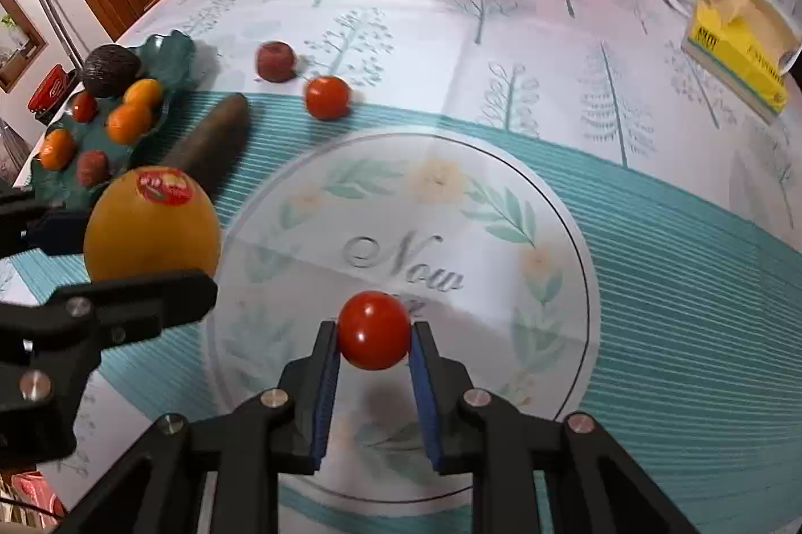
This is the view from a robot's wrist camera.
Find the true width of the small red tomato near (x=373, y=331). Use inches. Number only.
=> 0.9
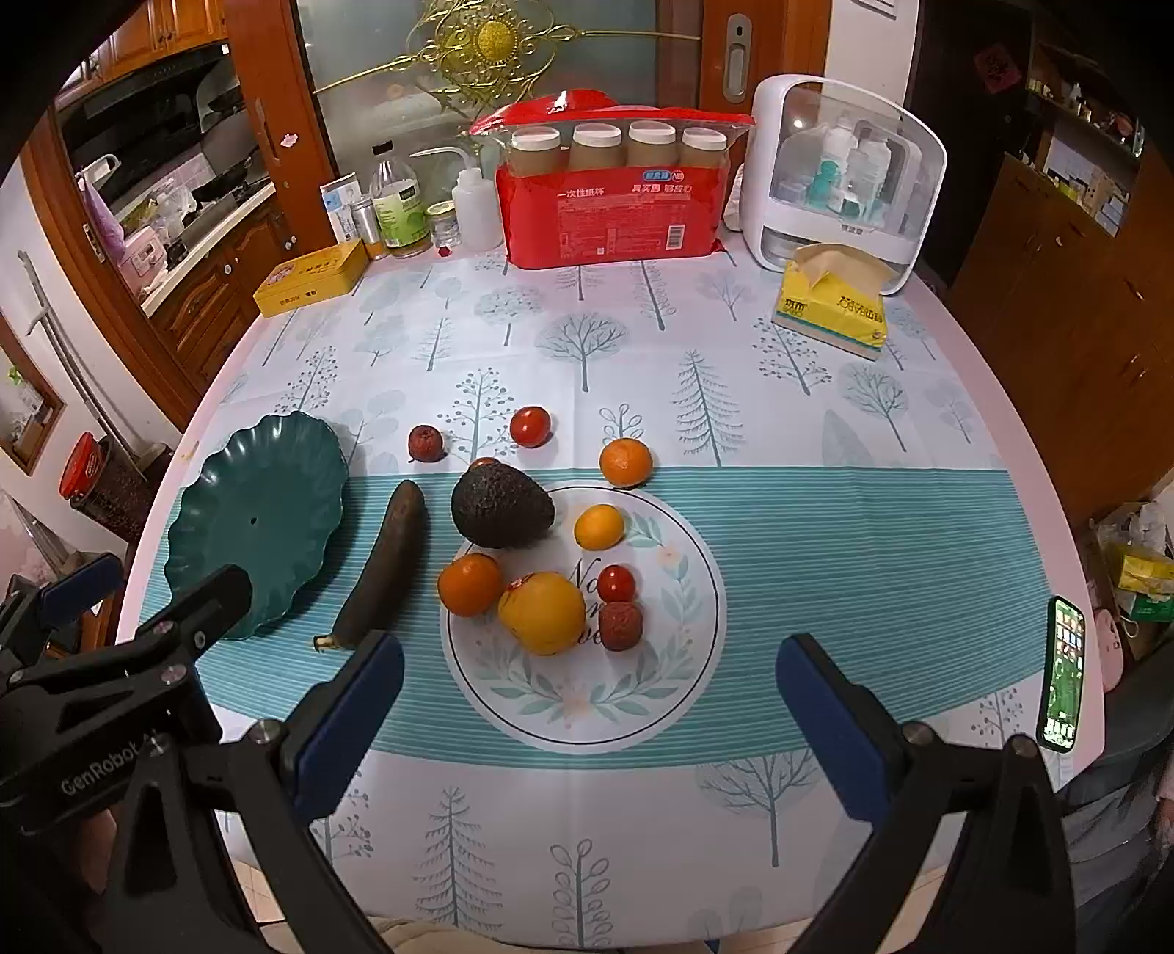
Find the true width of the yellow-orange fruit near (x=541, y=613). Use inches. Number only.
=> 1.9
